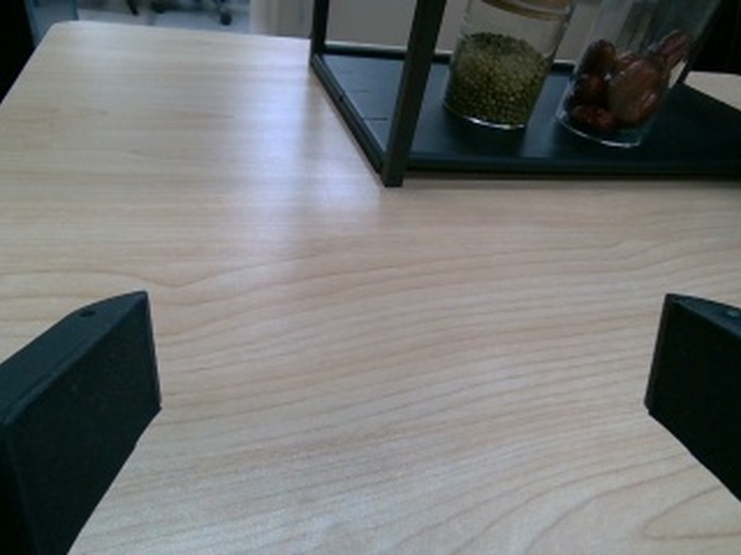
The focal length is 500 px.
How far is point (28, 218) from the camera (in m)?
0.205
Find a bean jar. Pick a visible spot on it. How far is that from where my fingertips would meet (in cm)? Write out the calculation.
Where the fingertips would meet: pixel (397, 311), depth: about 11.4 cm
Bean jar: pixel (644, 35), depth: about 30.9 cm
Forward = object depth - fingertip depth = 30.9 - 11.4 = 19.5 cm
Right of the fingertips: about 17.0 cm
Down from the fingertips: about -15.8 cm
Distance = sqrt(forward^2 + right^2 + down^2) = sqrt(19.5^2 + 17.0^2 + (-15.8)^2) = 30.3 cm
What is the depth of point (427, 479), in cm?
14.0
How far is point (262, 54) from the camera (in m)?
0.416
